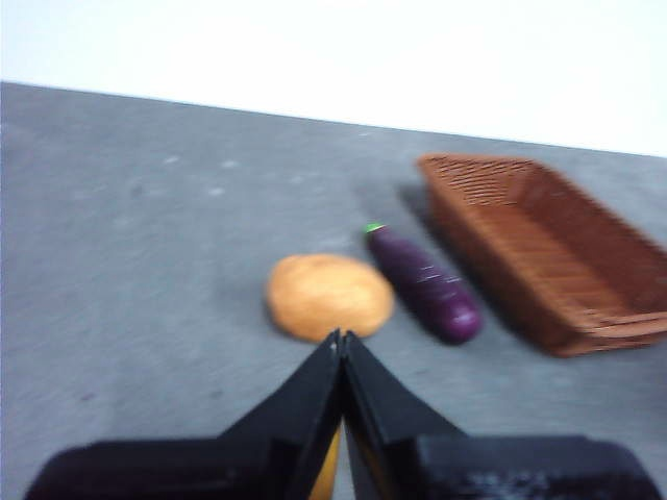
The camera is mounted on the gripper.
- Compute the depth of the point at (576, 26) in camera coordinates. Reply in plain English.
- Its depth is about 75.4 centimetres.
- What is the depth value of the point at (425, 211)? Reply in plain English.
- About 55.7 centimetres.
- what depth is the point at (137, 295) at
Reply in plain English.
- Estimated at 34.5 centimetres.
